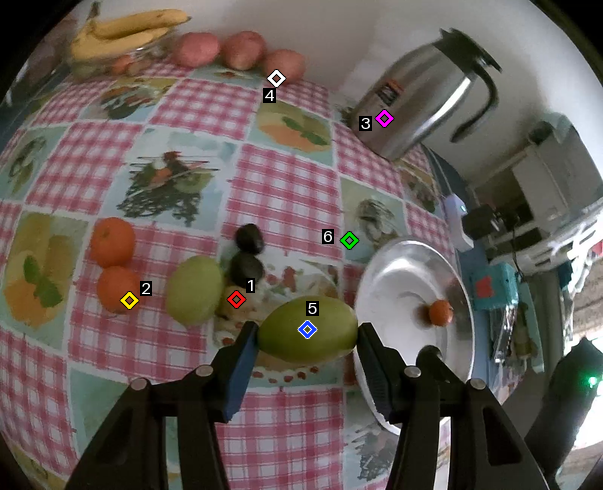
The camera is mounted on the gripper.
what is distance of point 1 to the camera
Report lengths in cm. 15.9
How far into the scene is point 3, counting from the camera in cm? 29.2
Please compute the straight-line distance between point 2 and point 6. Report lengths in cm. 21.9
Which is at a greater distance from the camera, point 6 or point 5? point 6
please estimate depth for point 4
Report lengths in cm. 29.4
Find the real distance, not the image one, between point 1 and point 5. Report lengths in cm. 7.7
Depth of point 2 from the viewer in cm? 12.2
